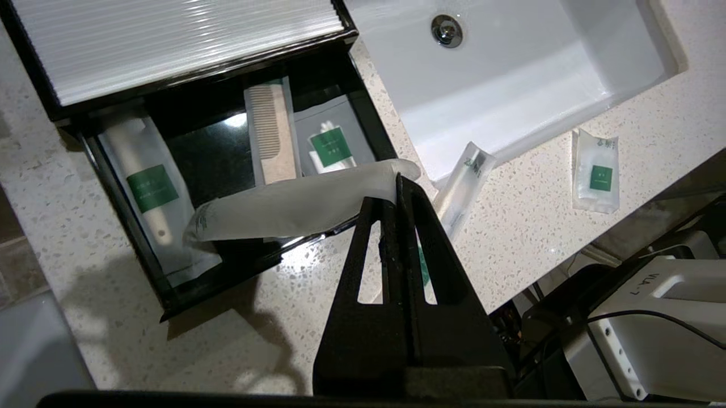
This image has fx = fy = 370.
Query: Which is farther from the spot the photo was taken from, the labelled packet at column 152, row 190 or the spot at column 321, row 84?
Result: spot at column 321, row 84
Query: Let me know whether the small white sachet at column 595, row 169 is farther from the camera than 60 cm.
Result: no
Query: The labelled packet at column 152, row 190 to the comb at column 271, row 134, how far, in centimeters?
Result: 10.0
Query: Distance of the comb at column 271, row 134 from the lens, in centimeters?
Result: 30.6
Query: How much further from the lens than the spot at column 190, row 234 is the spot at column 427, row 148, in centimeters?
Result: 24.2
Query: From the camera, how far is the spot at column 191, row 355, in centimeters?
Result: 28.2
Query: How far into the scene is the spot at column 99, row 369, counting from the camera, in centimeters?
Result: 26.2
